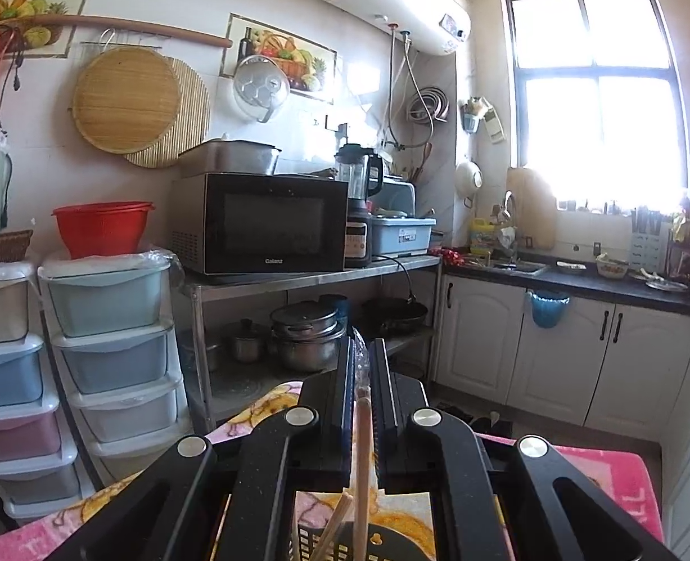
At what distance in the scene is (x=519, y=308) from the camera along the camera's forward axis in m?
1.376

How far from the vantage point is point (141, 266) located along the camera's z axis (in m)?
0.687

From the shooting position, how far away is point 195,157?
34.42 inches

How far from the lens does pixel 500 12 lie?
1.633 meters

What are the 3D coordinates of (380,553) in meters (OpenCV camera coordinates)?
(0.029, 0.251, 0.241)

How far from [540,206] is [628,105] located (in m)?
0.894

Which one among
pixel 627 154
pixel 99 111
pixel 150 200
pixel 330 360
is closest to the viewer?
pixel 99 111

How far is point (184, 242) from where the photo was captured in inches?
36.43

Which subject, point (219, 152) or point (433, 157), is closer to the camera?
point (219, 152)

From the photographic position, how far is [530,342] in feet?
4.430

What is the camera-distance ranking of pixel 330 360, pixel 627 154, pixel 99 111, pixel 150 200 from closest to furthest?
pixel 99 111
pixel 150 200
pixel 330 360
pixel 627 154

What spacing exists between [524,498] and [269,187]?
2.897 ft

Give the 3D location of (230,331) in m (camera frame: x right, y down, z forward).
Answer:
(-0.420, 0.189, 1.210)

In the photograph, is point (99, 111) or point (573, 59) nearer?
point (99, 111)

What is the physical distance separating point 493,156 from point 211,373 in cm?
189.9

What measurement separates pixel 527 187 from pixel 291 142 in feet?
4.371

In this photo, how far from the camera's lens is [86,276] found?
1.963ft

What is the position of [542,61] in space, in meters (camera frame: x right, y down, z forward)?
(1.270, -1.414, 1.630)

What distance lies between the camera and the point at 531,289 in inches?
52.10

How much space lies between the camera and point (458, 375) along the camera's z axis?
64.74 inches

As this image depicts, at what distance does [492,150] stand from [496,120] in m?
0.195

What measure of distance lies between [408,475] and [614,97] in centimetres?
231.5

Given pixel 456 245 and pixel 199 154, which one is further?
pixel 456 245
